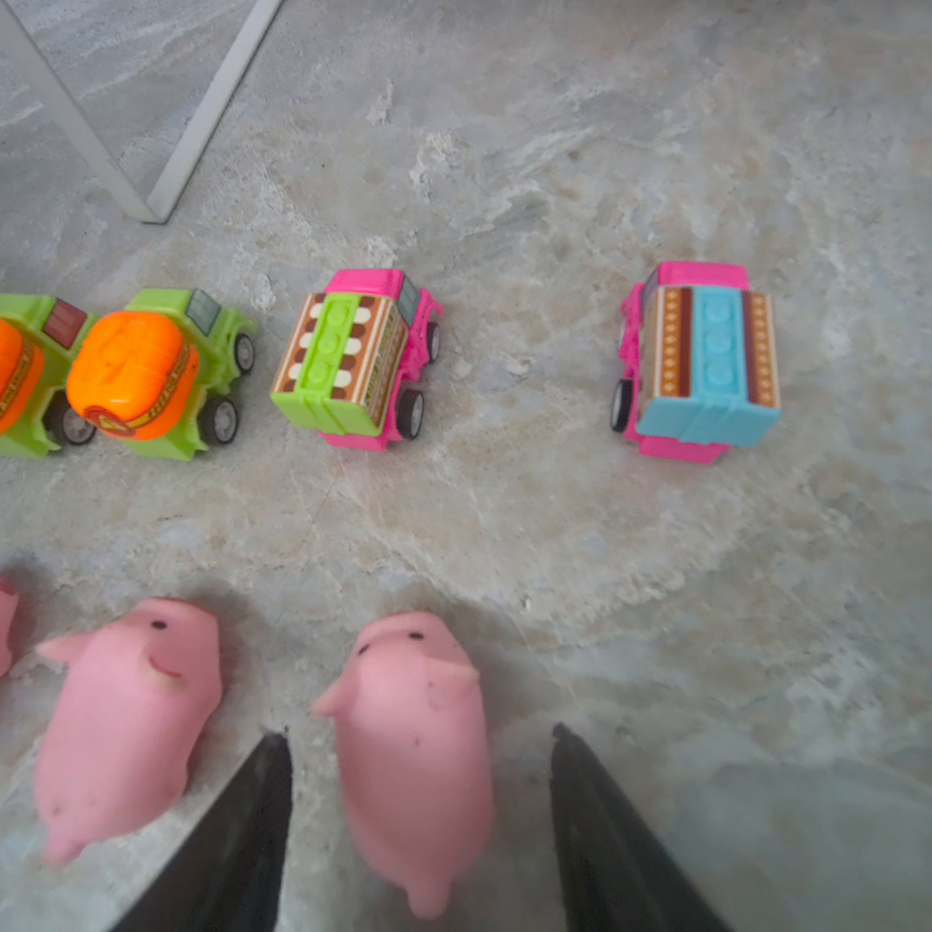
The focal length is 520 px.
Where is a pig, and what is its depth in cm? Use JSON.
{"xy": [407, 805], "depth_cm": 9.5}
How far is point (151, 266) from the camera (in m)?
0.19
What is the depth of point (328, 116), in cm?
20.9
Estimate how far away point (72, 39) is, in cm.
26.0
